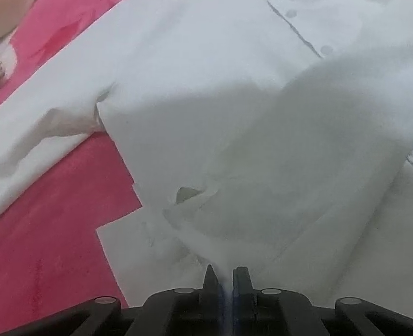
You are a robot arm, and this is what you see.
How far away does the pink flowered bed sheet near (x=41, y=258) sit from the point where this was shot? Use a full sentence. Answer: The z-distance from the camera to the pink flowered bed sheet near (x=41, y=258) is 7.7 inches.
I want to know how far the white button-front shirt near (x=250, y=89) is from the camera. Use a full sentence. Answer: The camera is separated from the white button-front shirt near (x=250, y=89) by 10.4 inches.
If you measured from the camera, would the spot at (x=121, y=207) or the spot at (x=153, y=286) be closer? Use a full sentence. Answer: From the camera's viewpoint, the closer of the spot at (x=121, y=207) and the spot at (x=153, y=286) is the spot at (x=153, y=286).
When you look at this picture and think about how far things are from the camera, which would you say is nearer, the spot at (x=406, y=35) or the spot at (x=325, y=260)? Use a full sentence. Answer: In the depth comparison of the spot at (x=406, y=35) and the spot at (x=325, y=260), the closer one is the spot at (x=325, y=260).
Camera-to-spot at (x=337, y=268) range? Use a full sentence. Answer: From the lens, the spot at (x=337, y=268) is about 6.4 inches away.
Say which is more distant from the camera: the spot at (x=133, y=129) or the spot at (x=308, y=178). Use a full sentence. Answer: In terms of distance to the camera, between the spot at (x=133, y=129) and the spot at (x=308, y=178) the larger belongs to the spot at (x=133, y=129).
